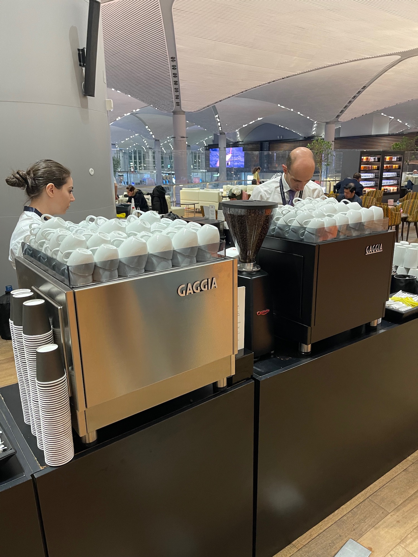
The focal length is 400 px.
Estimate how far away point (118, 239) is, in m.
1.015
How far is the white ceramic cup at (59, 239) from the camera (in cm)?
102.2
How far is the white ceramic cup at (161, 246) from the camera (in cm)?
97.3
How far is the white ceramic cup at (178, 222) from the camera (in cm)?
117.0
